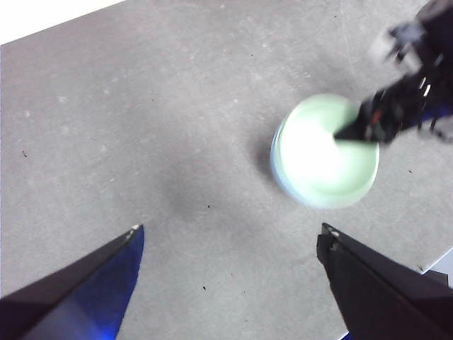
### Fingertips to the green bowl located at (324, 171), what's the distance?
336mm

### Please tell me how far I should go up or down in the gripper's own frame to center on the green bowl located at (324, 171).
down 85mm

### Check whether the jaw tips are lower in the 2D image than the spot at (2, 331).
no

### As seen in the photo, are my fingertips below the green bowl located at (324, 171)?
yes

